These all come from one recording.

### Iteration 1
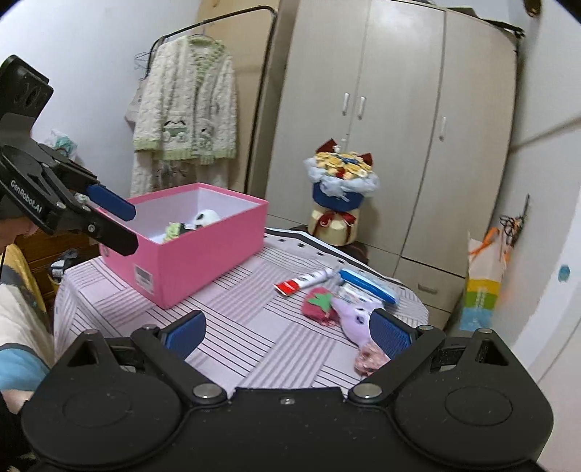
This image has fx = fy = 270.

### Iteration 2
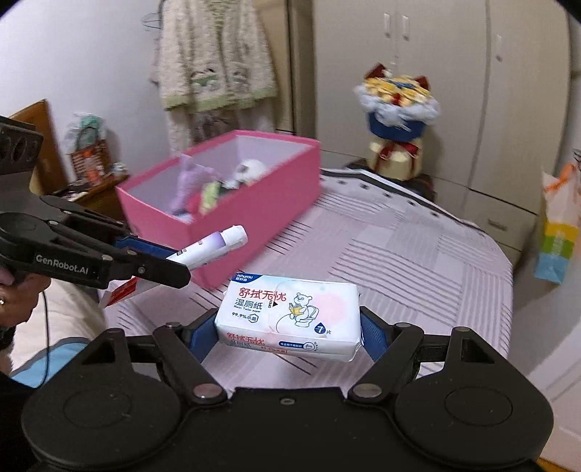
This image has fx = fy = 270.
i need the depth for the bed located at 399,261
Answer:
37.1cm
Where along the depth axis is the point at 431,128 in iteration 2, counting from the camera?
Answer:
86.3cm
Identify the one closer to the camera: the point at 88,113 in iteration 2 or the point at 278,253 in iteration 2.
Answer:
The point at 278,253 in iteration 2
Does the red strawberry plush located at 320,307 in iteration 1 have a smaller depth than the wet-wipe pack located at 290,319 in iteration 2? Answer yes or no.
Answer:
No
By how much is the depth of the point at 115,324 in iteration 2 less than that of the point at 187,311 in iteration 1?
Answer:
8.0cm
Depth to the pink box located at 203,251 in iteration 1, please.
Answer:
41.4cm
